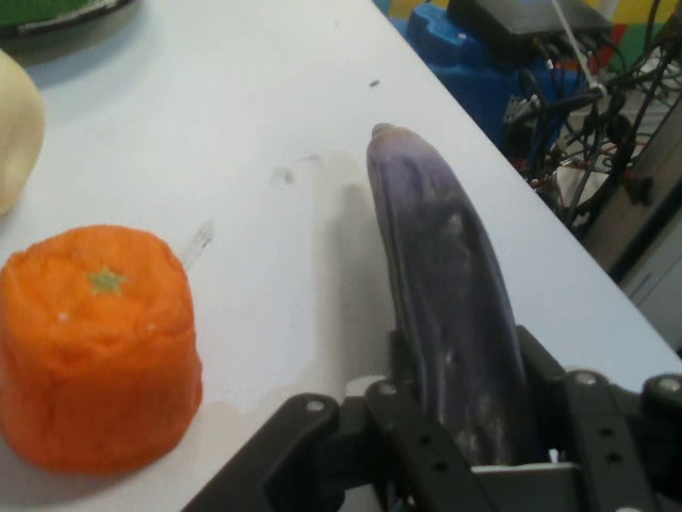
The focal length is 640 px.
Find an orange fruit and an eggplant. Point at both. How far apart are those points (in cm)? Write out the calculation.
Orange fruit: pixel (97, 341), depth ≈ 15.4 cm
Eggplant: pixel (448, 309), depth ≈ 17.4 cm
Difference in the image plane ≈ 8.7 cm
Depth difference = 17.4 - 15.4 = 2.0 cm
Straight-line distance = √(difference in the image plane² + depth difference²) = √(8.7² + 2.0²) = 8.9 cm
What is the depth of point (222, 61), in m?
0.346
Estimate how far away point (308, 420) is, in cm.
13.1
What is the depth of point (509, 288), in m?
0.270
